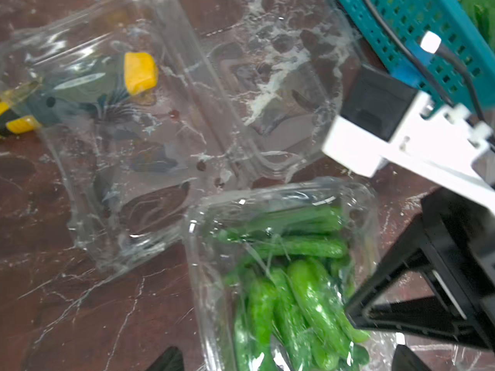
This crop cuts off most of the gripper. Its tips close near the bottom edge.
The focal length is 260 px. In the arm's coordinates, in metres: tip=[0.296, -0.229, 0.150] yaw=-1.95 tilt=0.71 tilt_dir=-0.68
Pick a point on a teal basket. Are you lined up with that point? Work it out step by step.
Teal basket: at (417, 4)
Spot straight below the gripper: (251, 311)
Offset right in the picture ~ 0.127 m
Offset up in the picture ~ 0.233 m
Picture right, in the arm's axes = (cos(yaw), sin(yaw)) = (cos(-1.95), sin(-1.95)) = (-0.370, -0.929)
Picture up, in the arm's axes = (-sin(yaw), cos(yaw)) = (0.929, -0.370)
Move = offset right * picture right + offset up * picture up = 0.127 * (-0.370, -0.929) + 0.233 * (0.929, -0.370) = (0.169, -0.204) m
New position = tip + move = (0.296, -0.229) + (0.169, -0.204) = (0.465, -0.433) m
Length of the move = sqrt(0.169**2 + (-0.204)**2) = 0.265 m
Lined up (within 0.02 m)? 0.265 >= 0.02, so no
